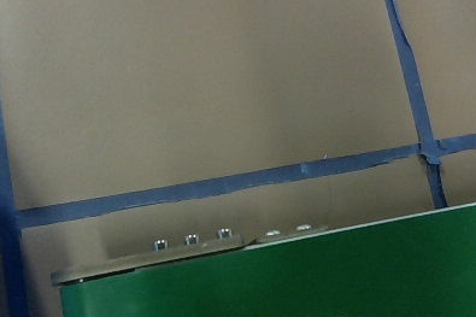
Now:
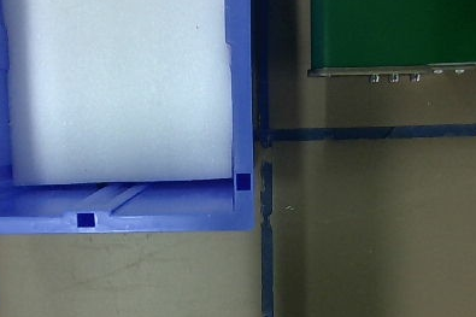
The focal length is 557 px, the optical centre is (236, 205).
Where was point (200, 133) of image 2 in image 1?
out of view
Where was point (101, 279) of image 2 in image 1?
out of view
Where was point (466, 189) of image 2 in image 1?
out of view
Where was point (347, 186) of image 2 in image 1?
out of view
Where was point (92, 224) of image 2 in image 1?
out of view
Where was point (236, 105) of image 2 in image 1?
out of view
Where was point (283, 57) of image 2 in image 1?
out of view
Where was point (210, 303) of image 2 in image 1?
out of view
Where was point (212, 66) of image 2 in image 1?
out of view
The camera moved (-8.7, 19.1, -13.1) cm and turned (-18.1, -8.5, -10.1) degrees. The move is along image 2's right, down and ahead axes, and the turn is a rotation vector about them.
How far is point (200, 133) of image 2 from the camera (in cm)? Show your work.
In image 1: out of view, so can't triangulate
Depth: about 42.8 cm
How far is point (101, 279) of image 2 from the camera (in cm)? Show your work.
In image 1: out of view, so can't triangulate
Depth: about 48.6 cm
